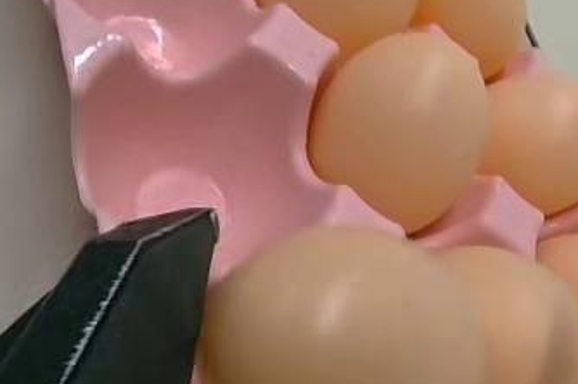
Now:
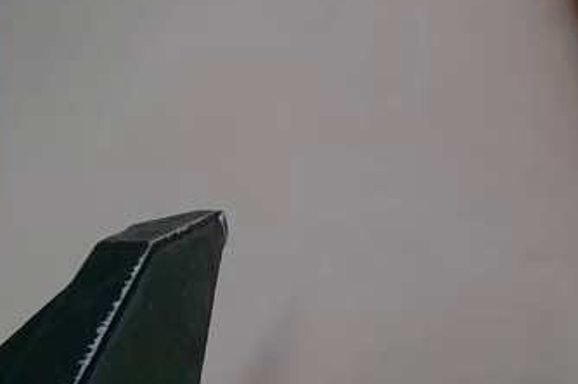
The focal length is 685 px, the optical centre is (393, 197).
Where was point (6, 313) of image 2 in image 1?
out of view
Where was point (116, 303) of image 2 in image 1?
on the gripper
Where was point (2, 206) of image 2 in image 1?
out of view
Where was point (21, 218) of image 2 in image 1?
out of view
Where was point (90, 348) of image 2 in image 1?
on the gripper
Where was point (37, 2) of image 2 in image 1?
out of view
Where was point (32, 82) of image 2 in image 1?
out of view
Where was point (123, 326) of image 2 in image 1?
on the gripper
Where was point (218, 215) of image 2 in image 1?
on the gripper
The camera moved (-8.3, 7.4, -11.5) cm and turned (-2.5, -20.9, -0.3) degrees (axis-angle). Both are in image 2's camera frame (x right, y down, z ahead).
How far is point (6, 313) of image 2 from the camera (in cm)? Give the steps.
Match in image 1: out of view, so can't triangulate
Depth ≈ 18.0 cm
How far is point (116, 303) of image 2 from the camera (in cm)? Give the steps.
Match in image 1: it moves with the camera, so can't triangulate
Depth ≈ 6.6 cm
